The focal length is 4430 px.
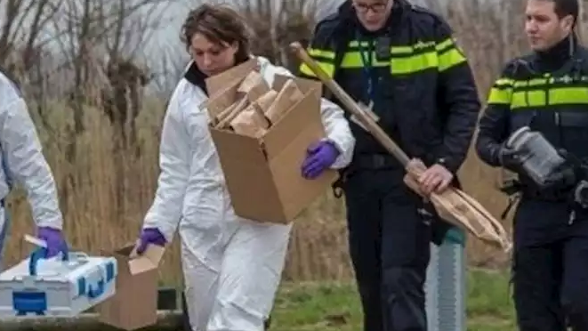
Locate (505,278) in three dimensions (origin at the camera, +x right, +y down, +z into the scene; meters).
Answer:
(1.83, 0.97, 38.38)

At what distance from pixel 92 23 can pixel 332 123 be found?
1127 inches

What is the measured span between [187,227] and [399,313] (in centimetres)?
104

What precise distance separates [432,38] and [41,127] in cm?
1873

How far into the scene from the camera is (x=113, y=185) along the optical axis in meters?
33.3

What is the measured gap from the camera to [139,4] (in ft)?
157

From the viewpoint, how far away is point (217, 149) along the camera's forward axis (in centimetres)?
1651

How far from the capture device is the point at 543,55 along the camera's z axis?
55.9 feet

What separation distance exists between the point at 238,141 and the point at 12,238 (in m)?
16.0

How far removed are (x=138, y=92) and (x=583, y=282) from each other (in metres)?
20.5

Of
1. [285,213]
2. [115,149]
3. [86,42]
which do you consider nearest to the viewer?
[285,213]

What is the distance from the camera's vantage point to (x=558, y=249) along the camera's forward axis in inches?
673

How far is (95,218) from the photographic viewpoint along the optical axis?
108 ft

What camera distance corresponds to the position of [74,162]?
3410 centimetres

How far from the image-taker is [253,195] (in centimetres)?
1645

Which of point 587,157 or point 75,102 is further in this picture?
point 75,102

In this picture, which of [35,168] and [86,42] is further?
[86,42]

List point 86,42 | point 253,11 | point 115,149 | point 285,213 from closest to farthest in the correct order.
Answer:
point 285,213 < point 115,149 < point 86,42 < point 253,11

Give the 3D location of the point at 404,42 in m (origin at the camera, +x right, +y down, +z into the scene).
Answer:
(0.43, -0.48, 17.42)

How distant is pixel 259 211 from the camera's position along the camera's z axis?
16.5 m

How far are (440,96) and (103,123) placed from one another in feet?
58.2

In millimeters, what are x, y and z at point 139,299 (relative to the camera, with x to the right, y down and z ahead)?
(-601, 520, 17209)

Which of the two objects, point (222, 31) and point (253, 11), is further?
point (253, 11)
